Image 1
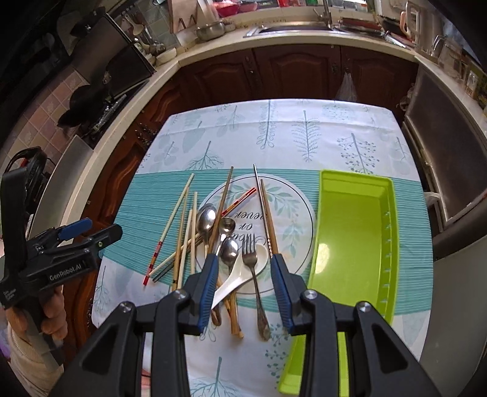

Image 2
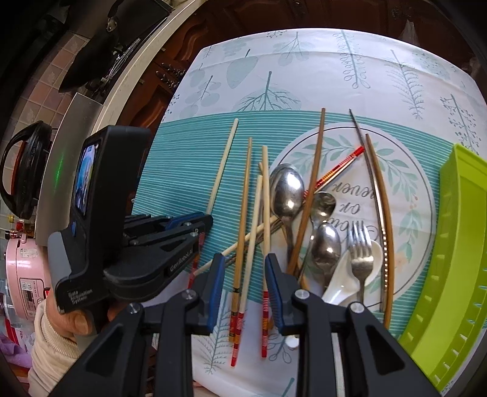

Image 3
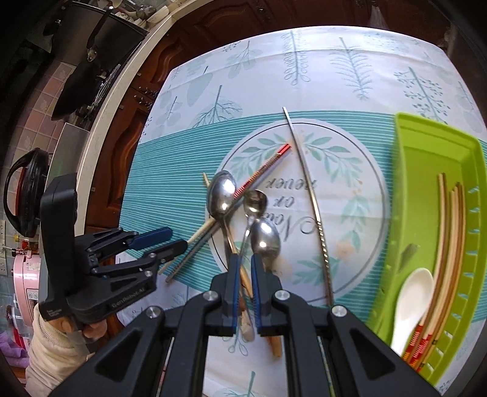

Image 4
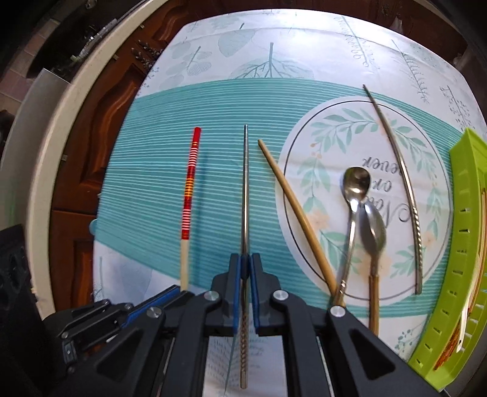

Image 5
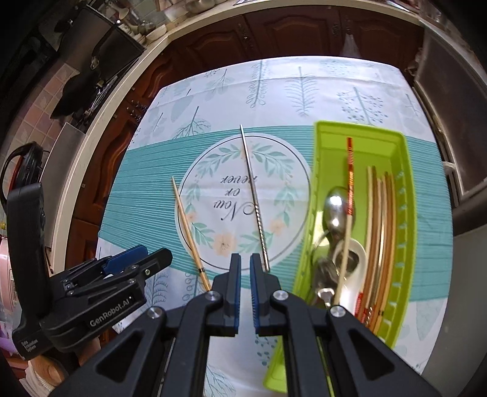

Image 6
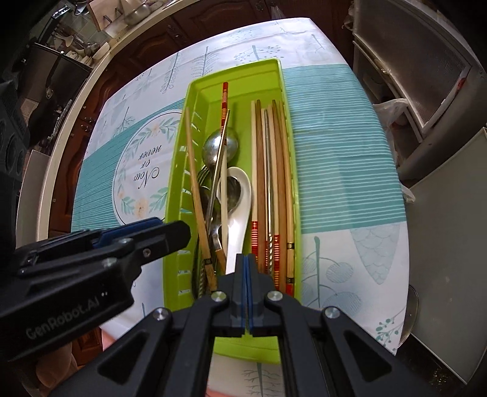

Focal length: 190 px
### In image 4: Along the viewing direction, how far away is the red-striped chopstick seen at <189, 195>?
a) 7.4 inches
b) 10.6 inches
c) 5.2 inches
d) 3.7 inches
c) 5.2 inches

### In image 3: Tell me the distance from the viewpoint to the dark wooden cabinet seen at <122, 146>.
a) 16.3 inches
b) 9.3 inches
a) 16.3 inches

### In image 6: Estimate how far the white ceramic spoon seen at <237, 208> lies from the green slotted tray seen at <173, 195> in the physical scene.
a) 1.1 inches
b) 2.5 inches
b) 2.5 inches

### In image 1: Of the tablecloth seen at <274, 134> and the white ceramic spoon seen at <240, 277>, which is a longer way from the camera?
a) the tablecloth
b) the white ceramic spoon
a) the tablecloth

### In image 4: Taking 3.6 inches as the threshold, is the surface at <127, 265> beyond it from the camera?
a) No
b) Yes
b) Yes

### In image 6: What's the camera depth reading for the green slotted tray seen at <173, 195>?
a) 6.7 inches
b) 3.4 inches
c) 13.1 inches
a) 6.7 inches

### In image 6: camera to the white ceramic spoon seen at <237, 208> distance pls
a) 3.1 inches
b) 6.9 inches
b) 6.9 inches

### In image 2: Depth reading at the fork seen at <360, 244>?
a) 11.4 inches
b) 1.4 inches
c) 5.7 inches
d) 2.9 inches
c) 5.7 inches

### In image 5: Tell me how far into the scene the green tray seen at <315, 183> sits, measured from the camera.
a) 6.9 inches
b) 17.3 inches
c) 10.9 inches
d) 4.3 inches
a) 6.9 inches

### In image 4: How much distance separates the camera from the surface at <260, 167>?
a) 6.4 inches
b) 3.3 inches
a) 6.4 inches

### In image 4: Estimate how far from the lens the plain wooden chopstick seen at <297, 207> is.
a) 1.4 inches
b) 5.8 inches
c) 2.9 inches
b) 5.8 inches

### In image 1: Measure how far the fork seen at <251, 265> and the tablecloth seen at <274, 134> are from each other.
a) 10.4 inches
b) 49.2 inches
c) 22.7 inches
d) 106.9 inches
a) 10.4 inches

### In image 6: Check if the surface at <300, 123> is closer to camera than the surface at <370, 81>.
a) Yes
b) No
a) Yes

